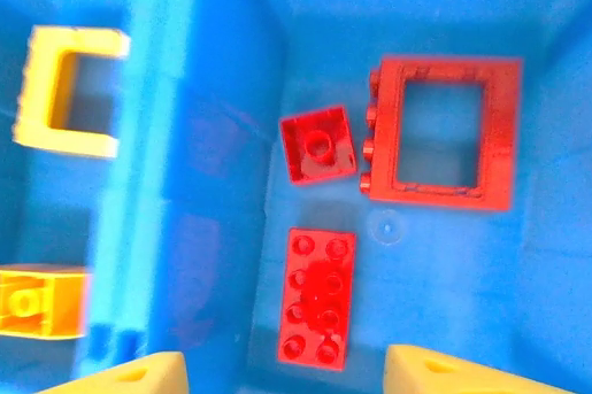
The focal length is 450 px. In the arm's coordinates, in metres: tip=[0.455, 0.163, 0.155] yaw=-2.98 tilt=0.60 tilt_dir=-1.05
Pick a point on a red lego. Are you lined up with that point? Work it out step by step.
Red lego: at (317, 284)
Going straight down, the gripper lands at: (342, 303)
Offset right in the image ≈ -0.012 m
Offset up in the image ≈ 0.009 m
Image right, in the arm's axes = (cos(yaw), sin(yaw)) = (cos(-2.98), sin(-2.98)) = (-0.987, -0.161)
Image up, in the arm's axes = (-sin(yaw), cos(yaw)) = (0.161, -0.987)
Move = offset right * image right + offset up * image up = -0.012 * (-0.987, -0.161) + 0.009 * (0.161, -0.987) = (0.013, -0.007) m
New position = tip + move = (0.455, 0.163) + (0.013, -0.007) = (0.468, 0.156) m
Length of the move = sqrt(0.013^2 + (-0.007)^2) = 0.015 m
Lined up (within 0.02 m)? 0.015 < 0.02, so yes
